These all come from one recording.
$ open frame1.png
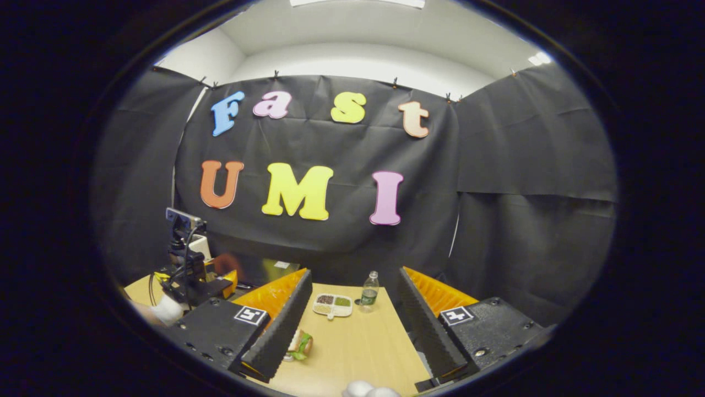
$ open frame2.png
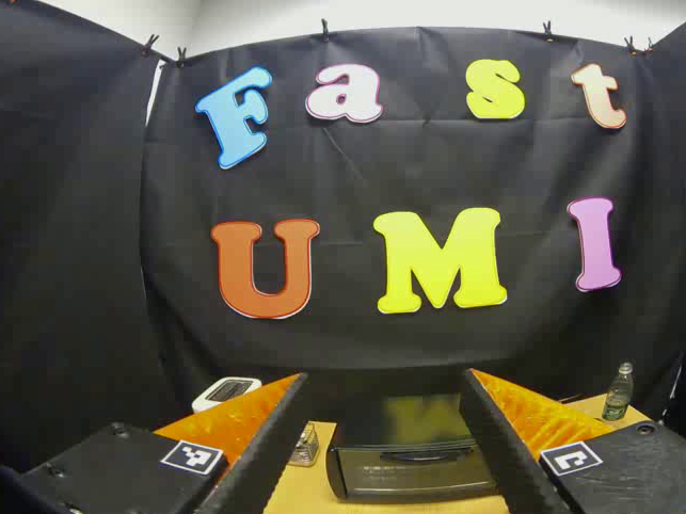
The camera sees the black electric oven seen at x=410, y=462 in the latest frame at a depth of 42.9 centimeters.
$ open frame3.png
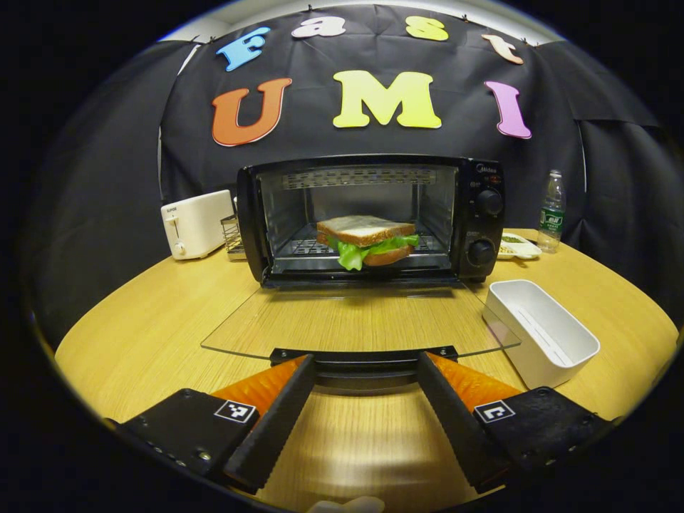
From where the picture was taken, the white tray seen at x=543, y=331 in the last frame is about 16.6 centimeters away.
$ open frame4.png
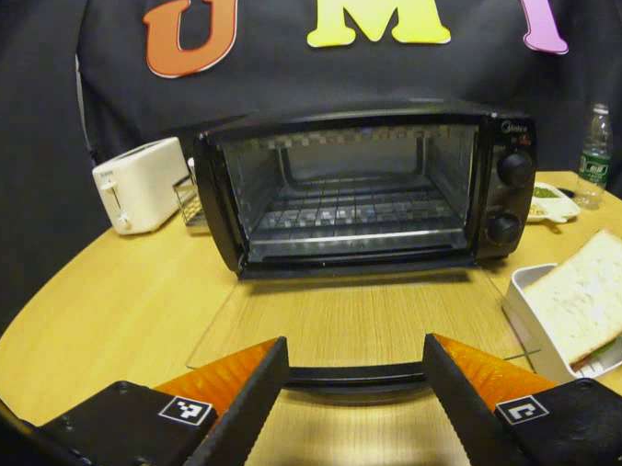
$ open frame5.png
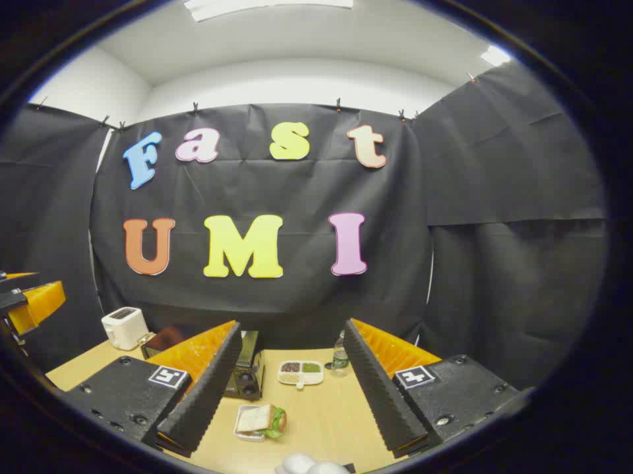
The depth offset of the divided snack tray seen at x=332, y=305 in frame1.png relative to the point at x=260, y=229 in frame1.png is -21.5 centimeters.
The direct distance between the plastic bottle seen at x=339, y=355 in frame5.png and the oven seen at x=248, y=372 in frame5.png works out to 30.5 centimeters.
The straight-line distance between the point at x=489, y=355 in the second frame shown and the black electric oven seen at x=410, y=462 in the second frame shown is 49.7 centimeters.
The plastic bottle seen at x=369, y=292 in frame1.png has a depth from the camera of 58.1 centimeters.
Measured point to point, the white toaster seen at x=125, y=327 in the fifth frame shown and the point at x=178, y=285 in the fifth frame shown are 35.2 centimeters apart.
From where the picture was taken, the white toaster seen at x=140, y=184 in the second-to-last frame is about 47.4 centimeters away.
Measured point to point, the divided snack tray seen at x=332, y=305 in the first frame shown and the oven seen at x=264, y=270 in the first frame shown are 32.1 centimeters apart.
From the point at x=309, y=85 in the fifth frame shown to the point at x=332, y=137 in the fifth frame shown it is 50.6 centimeters.
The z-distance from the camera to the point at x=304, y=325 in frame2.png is 90.8 centimeters.
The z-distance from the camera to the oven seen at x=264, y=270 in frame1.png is 51.6 centimeters.
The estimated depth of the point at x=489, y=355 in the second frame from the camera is 82.5 centimeters.
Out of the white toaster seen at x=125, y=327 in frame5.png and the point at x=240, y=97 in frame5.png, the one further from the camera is the point at x=240, y=97 in frame5.png.
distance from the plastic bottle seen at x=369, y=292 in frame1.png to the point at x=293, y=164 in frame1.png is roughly 74.0 centimeters
